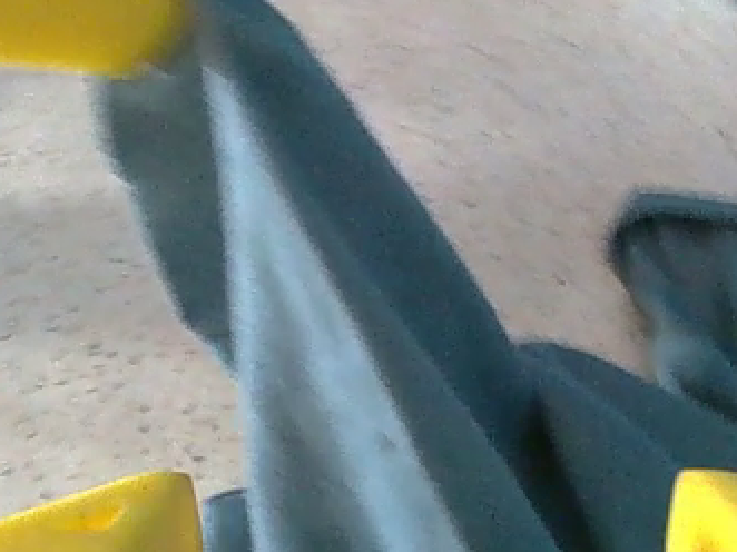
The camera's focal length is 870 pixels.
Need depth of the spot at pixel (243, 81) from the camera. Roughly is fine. about 12 centimetres
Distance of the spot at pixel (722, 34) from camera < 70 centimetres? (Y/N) Y
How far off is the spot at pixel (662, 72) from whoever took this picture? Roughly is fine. about 42 centimetres
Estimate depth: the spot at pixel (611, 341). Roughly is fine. about 34 centimetres
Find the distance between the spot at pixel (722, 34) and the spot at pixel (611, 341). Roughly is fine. about 19 centimetres
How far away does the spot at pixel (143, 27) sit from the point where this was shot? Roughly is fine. about 12 centimetres
